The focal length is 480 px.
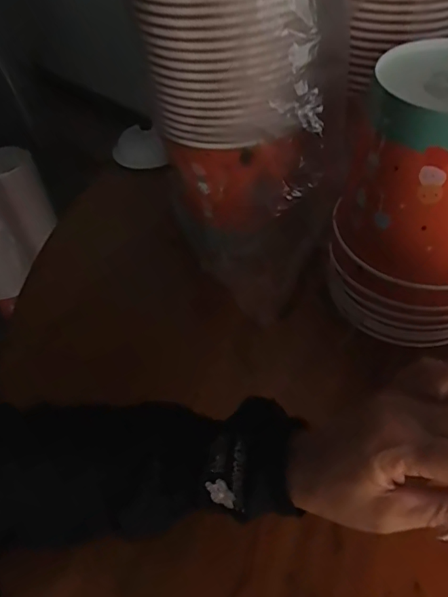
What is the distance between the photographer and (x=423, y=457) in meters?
0.214

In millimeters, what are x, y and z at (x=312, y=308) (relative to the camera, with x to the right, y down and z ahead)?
(90, 12, 487)

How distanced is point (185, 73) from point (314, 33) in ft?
0.366

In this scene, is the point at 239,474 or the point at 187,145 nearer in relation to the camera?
the point at 239,474

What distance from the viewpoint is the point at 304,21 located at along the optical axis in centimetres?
37.5

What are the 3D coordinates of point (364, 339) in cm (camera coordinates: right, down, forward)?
(13.7, 4.1, 46.1)

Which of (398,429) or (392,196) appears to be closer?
(398,429)

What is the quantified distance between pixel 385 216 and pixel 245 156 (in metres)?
0.157

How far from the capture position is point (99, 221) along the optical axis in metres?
0.627

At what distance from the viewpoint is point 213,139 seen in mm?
467

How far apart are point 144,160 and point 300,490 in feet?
1.873

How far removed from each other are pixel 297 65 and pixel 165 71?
11.6 centimetres

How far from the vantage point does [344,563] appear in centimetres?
31.5

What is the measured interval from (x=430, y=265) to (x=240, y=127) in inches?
8.10

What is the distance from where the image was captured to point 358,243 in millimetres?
412

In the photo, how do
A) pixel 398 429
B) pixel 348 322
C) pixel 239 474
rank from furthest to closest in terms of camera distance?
pixel 348 322 > pixel 239 474 > pixel 398 429

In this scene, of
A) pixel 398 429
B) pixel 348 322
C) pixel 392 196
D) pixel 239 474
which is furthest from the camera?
pixel 348 322

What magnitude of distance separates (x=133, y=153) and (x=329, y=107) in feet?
1.266

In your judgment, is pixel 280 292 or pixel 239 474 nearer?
pixel 239 474

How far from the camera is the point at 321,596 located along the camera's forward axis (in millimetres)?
302

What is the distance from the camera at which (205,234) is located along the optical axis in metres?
0.535

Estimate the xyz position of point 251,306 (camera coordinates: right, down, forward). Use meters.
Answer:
(0.029, 0.009, 0.502)

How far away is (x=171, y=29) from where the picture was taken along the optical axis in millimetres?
387
